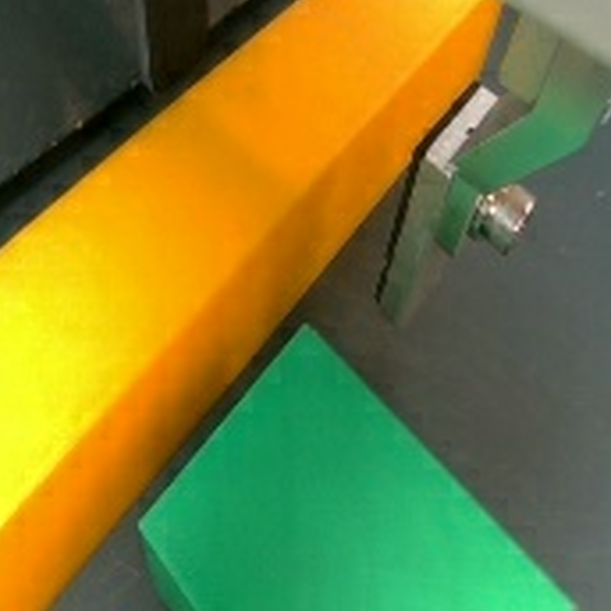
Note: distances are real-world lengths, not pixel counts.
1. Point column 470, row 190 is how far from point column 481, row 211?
About 0.5 centimeters.
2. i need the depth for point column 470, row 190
About 10.9 centimeters.
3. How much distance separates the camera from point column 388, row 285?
About 13.4 centimeters.
